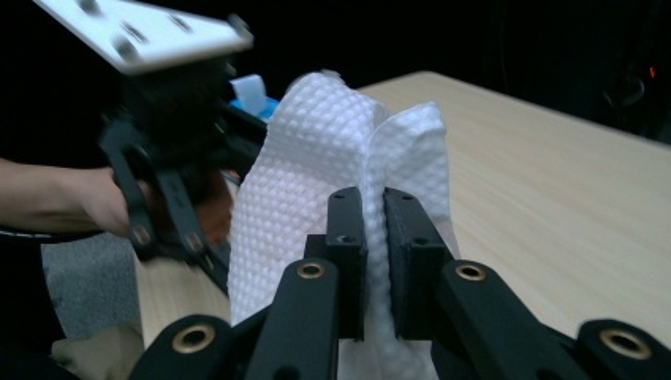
- Distance, the white wipe at 317,167 to the spot at pixel 280,160?
- Around 1.5 centimetres.
- Does the white wipe at 317,167 lie beyond 9 centimetres of the camera?
- yes
- Find out if the spot at pixel 322,209 is farther than 5.8 centimetres from the camera
- yes
